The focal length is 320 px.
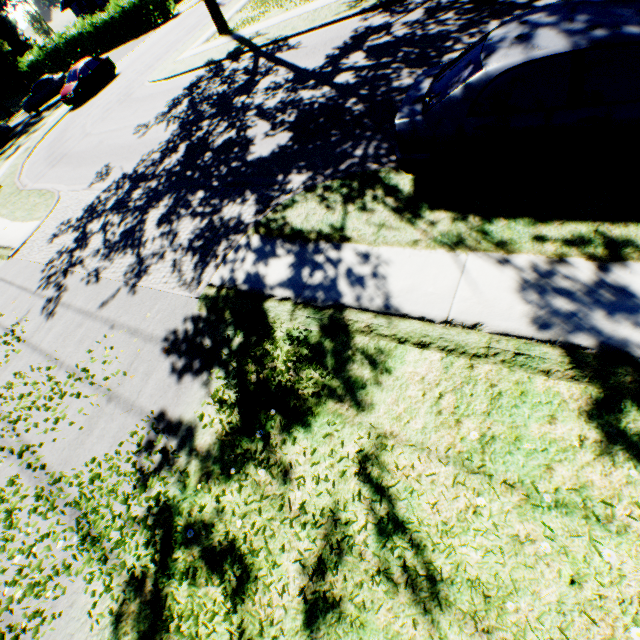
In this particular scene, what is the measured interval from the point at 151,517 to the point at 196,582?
1.04 m

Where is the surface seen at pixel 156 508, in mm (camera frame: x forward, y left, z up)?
(4051, 2070, -2386)

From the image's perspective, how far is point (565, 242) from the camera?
3.86 metres

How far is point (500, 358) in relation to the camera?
347cm

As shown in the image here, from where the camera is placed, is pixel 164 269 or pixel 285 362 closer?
pixel 285 362

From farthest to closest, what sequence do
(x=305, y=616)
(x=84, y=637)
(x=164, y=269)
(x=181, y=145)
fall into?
(x=181, y=145) → (x=164, y=269) → (x=84, y=637) → (x=305, y=616)

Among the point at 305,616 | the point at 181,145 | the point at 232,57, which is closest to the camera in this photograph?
the point at 305,616

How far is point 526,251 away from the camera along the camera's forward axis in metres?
3.98

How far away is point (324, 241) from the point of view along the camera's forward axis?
546cm

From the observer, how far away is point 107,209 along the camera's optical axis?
33.1 feet

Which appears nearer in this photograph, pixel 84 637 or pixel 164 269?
pixel 84 637

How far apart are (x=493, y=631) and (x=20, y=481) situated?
676 cm

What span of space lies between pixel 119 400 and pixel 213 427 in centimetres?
215

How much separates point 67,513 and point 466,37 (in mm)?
12303

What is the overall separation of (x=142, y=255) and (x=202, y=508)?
242 inches

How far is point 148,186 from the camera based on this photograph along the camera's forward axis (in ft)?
32.6

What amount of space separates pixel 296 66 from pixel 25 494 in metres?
13.5

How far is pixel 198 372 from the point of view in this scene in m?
5.04

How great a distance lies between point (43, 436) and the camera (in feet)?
18.2

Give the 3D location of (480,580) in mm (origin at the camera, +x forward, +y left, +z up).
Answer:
(2645, -1326, -2153)

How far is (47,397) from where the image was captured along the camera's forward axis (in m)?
6.11

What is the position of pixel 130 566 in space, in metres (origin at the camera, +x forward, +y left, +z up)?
(3.78, 2.24, -2.91)

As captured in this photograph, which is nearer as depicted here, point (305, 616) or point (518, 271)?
point (305, 616)
